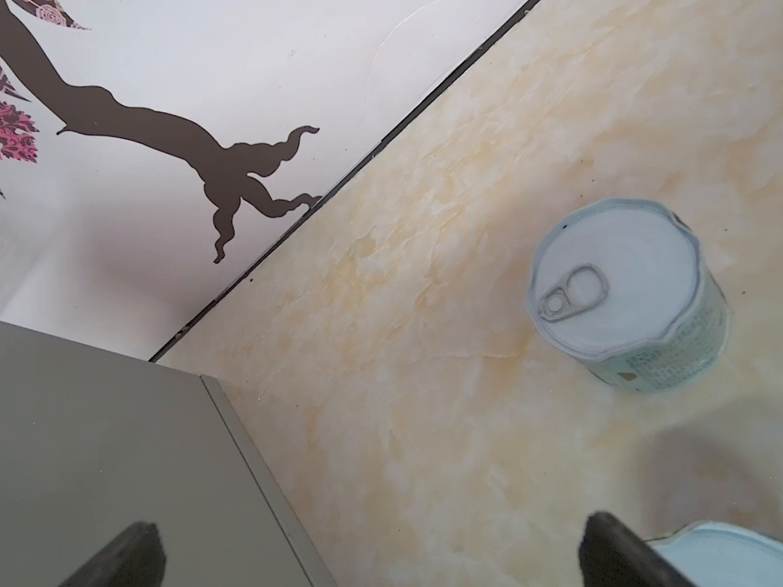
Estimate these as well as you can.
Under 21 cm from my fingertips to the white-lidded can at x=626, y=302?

yes

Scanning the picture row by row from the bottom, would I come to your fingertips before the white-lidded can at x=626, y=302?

yes

